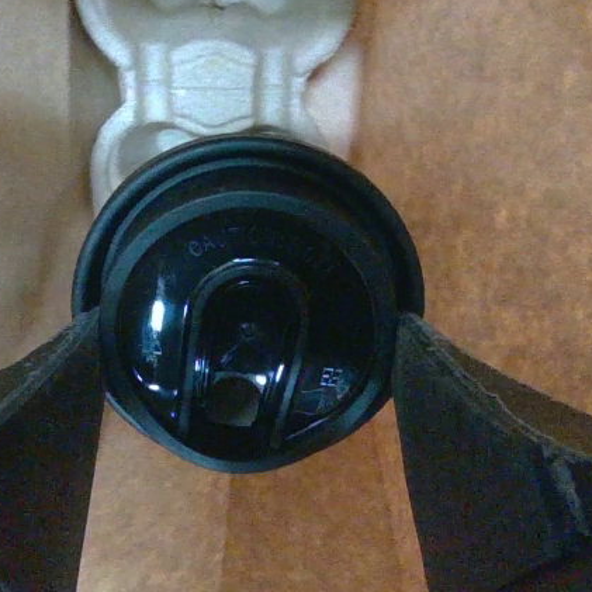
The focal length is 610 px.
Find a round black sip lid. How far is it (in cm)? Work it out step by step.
Location: (249, 274)
Opposite edges: (189, 144), (313, 450)
Size in the image = sqrt((313 - 189)**2 + (450 - 144)**2) = 330 px
Actual size ~ 8.1 cm
Distance from the camera = focal length * actual size / size in the image = 610 * 8.1 / 330 = 15.0 cm
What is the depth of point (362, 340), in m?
0.14
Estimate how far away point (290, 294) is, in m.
0.14
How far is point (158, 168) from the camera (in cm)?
14.5
